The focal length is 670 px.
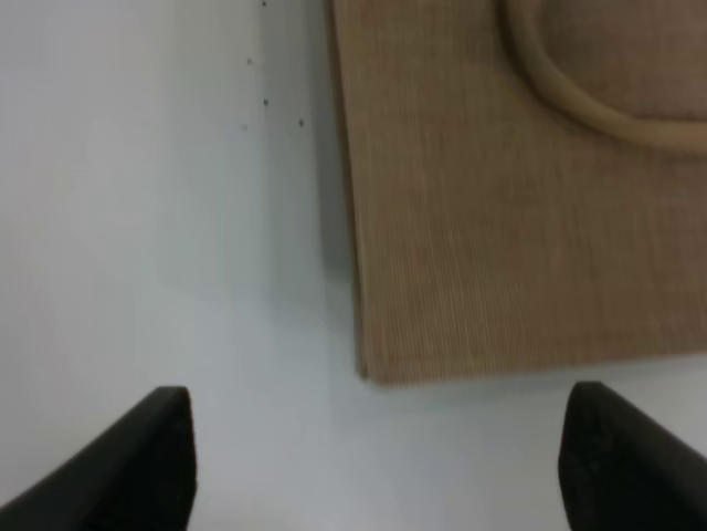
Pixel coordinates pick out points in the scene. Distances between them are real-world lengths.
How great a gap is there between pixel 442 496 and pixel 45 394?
0.223 m

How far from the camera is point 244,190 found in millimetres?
382

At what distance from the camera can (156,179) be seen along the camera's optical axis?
1.244 feet

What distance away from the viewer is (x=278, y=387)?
373 millimetres

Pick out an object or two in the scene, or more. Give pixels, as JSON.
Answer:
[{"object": "bag", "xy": [497, 221]}]

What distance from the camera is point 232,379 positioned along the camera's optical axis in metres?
0.372

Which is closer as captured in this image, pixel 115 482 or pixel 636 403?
pixel 115 482

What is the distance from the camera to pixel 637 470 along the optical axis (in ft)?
0.311

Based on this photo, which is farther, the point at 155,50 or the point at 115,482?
the point at 155,50

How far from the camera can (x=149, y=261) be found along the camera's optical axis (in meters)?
0.375

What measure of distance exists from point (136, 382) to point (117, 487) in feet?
0.965

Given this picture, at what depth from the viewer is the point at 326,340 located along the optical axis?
0.378m

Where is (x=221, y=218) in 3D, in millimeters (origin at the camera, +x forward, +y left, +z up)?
(380, 78, 29)

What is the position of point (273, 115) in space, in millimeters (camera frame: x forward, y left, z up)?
(388, 50, 89)

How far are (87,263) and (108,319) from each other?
3.3 centimetres

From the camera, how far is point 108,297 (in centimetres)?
37.1

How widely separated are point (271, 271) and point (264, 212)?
0.111 ft
